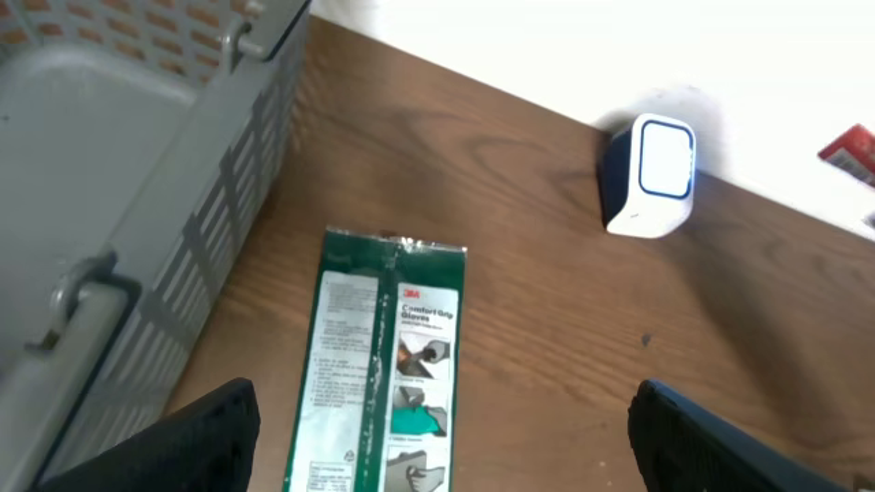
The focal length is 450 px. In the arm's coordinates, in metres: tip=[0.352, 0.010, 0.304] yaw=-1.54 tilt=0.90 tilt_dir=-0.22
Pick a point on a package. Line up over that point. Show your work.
Package: at (372, 438)
Where the gripper would land: (322, 427)
Offset right in the image ≈ 0.043 m
Offset up in the image ≈ -0.007 m
Image right, in the arm's axes = (cos(yaw), sin(yaw)) = (cos(-1.54), sin(-1.54)) = (0.031, -1.000)
Image up, in the arm's axes = (-sin(yaw), cos(yaw)) = (1.000, 0.031)
Move = offset right × image right + offset up × image up = 0.043 × (0.031, -1.000) + (-0.007) × (1.000, 0.031) = (-0.006, -0.043) m
New position = tip + move = (0.352, 0.010) + (-0.006, -0.043) = (0.346, -0.033) m
Length of the move = √((-0.006)² + (-0.043)²) = 0.043 m
Lined up already (within 0.02 m)? 0.043 ≥ 0.02, so no
